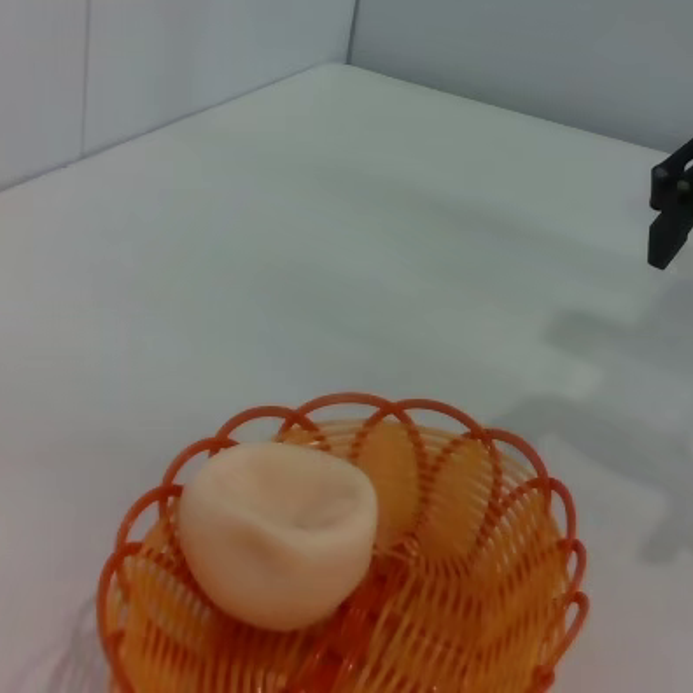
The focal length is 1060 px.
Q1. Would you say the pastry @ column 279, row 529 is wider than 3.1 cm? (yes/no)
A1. Yes.

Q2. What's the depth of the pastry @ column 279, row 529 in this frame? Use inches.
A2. 12 in.

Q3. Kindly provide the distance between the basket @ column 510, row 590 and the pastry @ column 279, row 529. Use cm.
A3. 8 cm.

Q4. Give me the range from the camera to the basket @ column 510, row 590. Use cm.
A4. 34 cm.

